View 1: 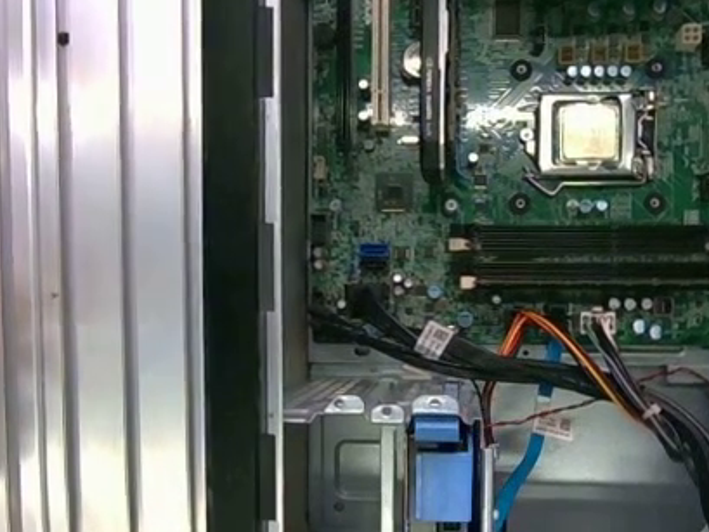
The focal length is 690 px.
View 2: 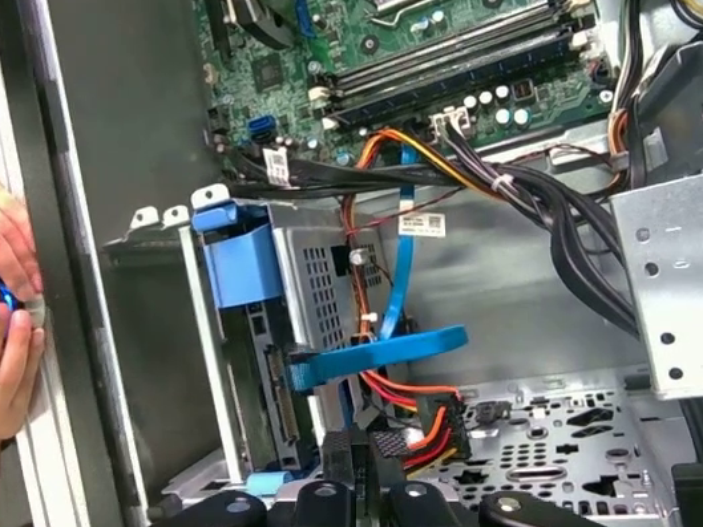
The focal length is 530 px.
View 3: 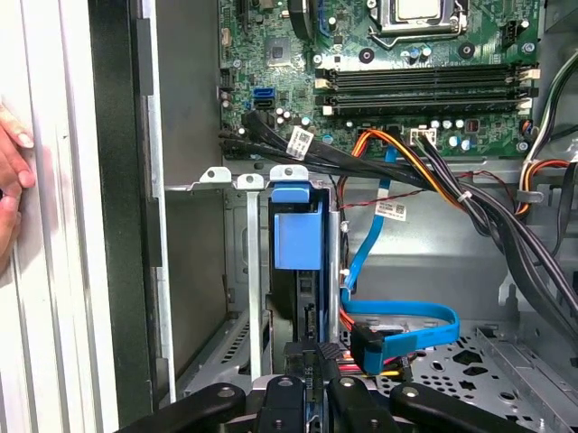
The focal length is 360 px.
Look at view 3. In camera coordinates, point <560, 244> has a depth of 8 inches.
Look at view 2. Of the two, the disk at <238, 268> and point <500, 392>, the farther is point <500, 392>.
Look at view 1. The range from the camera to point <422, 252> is 16 inches.
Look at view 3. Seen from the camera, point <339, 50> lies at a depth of 11 inches.
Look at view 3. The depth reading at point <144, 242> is 6 inches.
